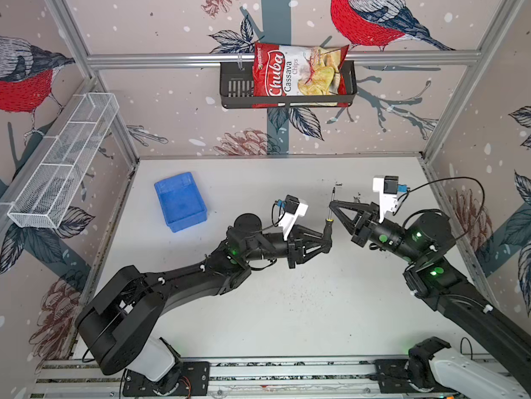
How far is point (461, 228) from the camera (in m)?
1.072
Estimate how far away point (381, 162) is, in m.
1.252
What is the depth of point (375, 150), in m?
1.271
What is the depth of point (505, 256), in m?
0.877
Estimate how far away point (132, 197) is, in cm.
112.8
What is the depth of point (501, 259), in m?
0.899
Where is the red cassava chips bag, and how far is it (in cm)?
(278, 69), 88.7 cm
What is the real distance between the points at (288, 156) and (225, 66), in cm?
47.1
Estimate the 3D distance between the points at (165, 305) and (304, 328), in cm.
48.1
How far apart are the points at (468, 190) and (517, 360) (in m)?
0.705
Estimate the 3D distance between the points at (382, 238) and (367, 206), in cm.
7.2
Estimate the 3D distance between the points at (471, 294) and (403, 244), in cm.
13.2
